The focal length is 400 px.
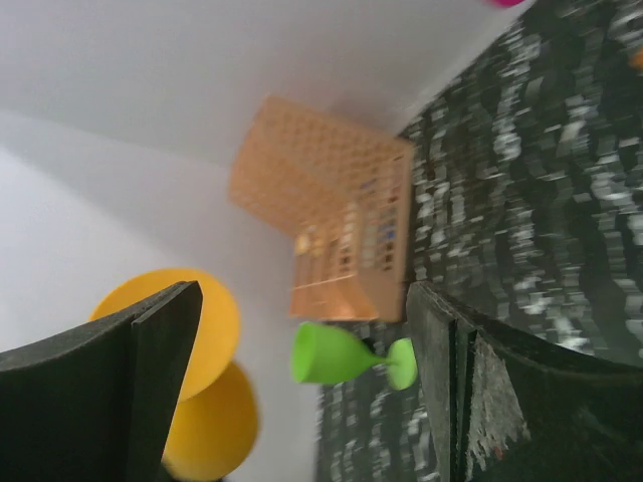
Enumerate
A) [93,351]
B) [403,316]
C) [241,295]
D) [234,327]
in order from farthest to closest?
[241,295]
[403,316]
[234,327]
[93,351]

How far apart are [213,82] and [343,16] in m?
0.279

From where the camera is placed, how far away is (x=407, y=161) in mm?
699

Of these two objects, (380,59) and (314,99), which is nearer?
(380,59)

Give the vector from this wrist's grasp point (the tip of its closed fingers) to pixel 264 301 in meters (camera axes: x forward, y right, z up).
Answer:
(0.772, -0.126, -0.116)

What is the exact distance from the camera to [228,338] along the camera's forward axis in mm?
193

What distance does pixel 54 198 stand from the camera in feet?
2.676

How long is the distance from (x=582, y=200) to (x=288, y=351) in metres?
0.684

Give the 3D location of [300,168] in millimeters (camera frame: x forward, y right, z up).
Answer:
(711, -38, 137)

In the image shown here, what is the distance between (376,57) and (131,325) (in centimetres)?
65.8

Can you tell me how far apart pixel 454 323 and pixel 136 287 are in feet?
0.536

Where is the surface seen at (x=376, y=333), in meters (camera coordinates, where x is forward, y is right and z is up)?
(0.699, 0.095, -0.158)

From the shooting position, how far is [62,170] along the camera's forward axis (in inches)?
32.92

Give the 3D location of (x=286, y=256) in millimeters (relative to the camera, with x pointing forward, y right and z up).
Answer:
(974, -87, -29)

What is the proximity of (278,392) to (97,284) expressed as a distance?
17.45 inches

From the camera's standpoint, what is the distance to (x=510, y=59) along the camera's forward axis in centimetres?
51.8

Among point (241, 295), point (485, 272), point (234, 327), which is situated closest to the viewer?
point (234, 327)

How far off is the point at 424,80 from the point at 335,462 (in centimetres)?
71.5

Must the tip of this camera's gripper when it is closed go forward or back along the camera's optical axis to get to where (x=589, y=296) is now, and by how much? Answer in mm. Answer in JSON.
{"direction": "forward", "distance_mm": 207}

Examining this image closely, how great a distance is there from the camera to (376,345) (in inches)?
27.19

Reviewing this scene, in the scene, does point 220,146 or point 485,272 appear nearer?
point 485,272

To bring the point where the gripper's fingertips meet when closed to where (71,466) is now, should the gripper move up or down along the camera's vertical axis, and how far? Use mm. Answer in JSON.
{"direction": "down", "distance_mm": 25}

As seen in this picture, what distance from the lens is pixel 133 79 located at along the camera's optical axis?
74.0cm

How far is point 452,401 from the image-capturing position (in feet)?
0.338

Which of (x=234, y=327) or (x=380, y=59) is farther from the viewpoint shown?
(x=380, y=59)

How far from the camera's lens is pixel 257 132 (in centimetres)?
68.8

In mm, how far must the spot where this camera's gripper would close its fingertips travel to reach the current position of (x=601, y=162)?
366
